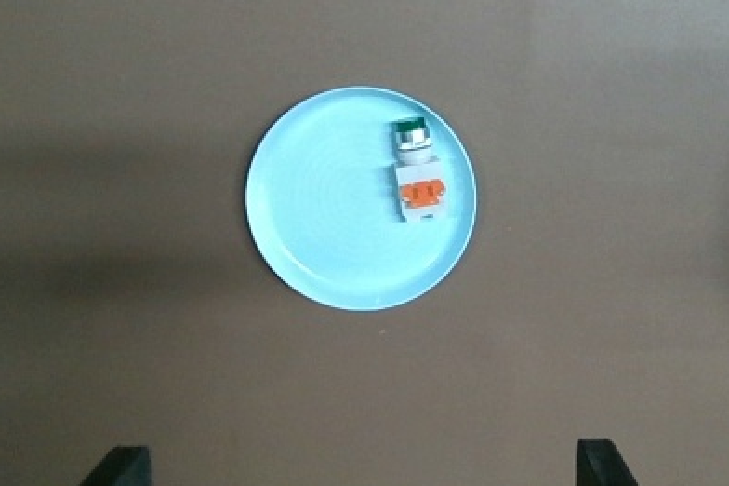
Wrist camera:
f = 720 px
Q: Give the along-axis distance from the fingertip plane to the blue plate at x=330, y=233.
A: approximately 43.1 centimeters
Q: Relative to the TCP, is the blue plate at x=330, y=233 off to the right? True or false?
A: false
